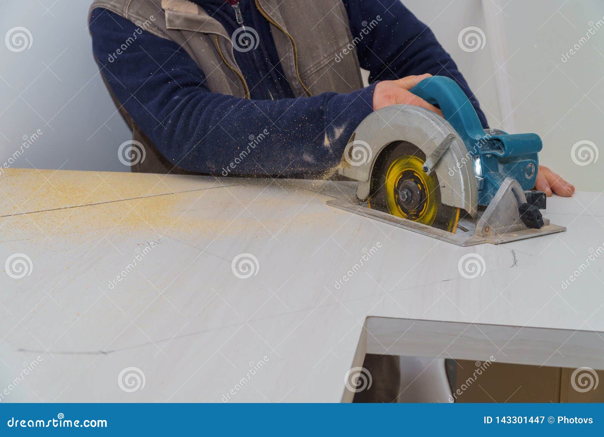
For this image, determine the depth of the circular saw seen at x=446, y=172. No need to be exact.

750 millimeters

How long is the saw base plate seen at x=449, y=237 from one end to the other? No need to be exact.

263 millimeters

